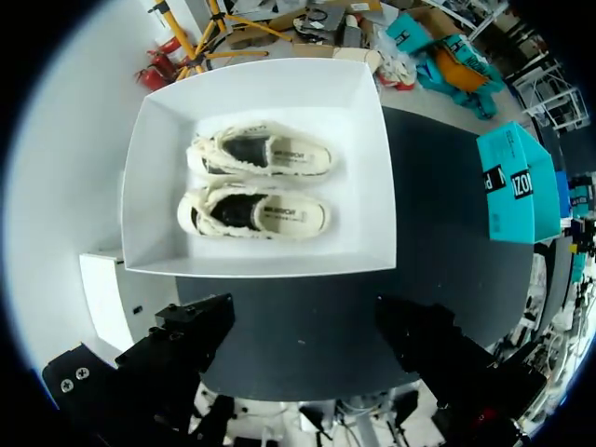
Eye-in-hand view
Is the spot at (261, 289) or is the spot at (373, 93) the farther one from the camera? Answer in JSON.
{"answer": "spot at (261, 289)"}

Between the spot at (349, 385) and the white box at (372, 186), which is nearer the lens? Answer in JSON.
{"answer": "white box at (372, 186)"}

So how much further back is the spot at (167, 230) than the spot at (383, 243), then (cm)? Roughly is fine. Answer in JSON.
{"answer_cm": 6}

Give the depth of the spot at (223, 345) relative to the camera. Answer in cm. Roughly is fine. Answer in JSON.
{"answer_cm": 35}

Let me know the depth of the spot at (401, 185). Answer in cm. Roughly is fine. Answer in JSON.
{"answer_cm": 35}

